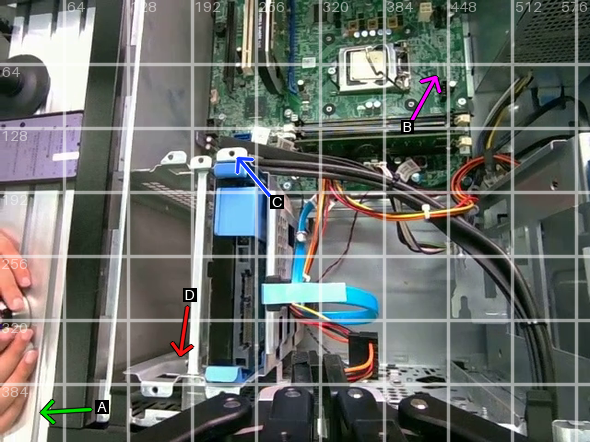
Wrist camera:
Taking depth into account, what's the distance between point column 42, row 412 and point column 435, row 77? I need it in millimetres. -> Roughly 504 millimeters.
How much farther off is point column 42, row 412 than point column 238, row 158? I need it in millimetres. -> The gap is 165 millimeters.
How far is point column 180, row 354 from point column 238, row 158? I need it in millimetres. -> 143 millimeters or so.
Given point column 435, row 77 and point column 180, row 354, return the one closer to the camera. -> Should be point column 180, row 354.
